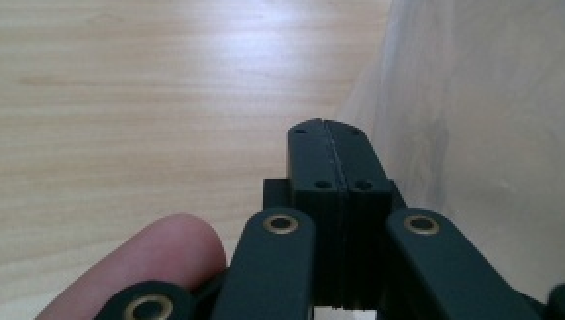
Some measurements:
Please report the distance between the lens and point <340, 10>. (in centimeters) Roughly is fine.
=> Around 31 centimeters.
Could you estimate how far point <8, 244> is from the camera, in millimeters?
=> Around 165 millimeters.
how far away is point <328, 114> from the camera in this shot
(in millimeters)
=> Around 235 millimeters.
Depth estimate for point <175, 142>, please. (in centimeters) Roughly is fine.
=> Around 21 centimeters.
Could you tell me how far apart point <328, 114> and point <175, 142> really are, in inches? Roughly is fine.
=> Around 3 inches.
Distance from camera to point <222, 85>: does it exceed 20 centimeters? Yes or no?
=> Yes.
